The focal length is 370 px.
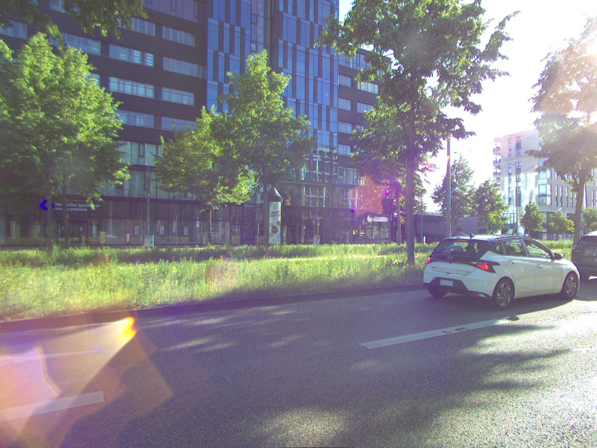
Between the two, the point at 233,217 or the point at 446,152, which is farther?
the point at 233,217

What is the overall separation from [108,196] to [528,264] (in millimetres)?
40607

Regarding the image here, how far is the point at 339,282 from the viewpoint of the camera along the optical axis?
8.55 metres

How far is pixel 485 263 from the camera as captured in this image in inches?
274

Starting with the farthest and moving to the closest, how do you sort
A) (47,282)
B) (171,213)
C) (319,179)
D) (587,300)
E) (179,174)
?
(319,179)
(171,213)
(179,174)
(587,300)
(47,282)

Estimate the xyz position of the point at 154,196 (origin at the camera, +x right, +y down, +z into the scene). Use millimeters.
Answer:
(-15962, -2943, 41611)

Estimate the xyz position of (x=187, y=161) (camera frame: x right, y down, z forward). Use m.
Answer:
(-9.15, -4.98, 30.90)

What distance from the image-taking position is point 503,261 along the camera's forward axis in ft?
23.4

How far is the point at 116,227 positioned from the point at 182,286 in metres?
37.0

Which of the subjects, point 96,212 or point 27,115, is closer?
point 27,115

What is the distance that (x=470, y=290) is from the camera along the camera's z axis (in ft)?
23.0

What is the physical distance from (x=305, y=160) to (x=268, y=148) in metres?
2.24

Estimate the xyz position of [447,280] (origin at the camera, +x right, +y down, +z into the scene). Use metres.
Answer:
(3.05, 1.12, 7.35)

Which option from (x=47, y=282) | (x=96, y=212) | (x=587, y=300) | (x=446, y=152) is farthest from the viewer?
(x=96, y=212)

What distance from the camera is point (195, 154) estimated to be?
94.9ft

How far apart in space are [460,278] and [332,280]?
2813mm

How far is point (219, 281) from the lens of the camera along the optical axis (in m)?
7.74

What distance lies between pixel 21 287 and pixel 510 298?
936cm

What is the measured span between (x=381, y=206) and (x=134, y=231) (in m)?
27.6

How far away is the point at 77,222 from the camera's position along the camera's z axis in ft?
136

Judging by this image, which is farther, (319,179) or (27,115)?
(319,179)

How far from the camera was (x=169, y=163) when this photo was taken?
3090cm

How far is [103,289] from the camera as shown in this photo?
22.5 ft
